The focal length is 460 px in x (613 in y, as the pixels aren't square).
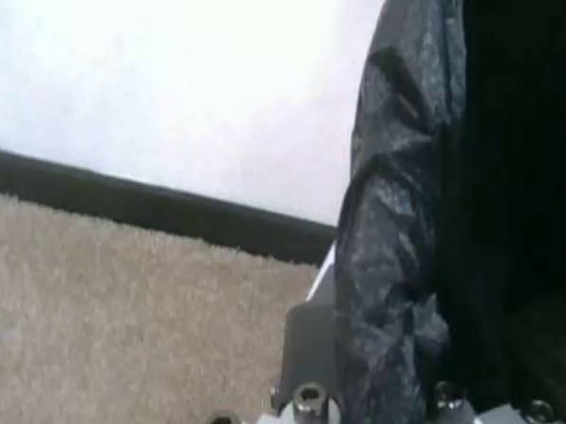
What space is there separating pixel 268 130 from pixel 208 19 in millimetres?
109

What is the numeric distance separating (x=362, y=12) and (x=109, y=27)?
9.36 inches

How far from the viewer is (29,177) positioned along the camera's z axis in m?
0.555

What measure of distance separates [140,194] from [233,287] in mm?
137

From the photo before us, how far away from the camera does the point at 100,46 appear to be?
468mm

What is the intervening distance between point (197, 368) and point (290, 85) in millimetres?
246

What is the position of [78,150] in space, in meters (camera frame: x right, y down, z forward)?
(-0.228, -0.051, 0.538)

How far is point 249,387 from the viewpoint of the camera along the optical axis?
49.9 centimetres

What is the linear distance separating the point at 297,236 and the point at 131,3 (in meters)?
0.269

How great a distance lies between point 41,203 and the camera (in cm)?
57.2

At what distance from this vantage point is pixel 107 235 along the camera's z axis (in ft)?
1.869

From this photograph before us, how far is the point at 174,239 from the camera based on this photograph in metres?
0.586

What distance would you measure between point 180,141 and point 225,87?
0.253 feet

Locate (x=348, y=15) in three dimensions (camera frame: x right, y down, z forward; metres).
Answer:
(0.061, -0.136, 0.435)

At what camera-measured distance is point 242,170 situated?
0.546 metres

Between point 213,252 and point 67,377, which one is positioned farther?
point 213,252

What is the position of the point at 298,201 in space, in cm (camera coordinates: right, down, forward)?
(2.0, -0.9, 56.7)

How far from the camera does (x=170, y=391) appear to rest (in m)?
0.482

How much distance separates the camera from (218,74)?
48.0 cm
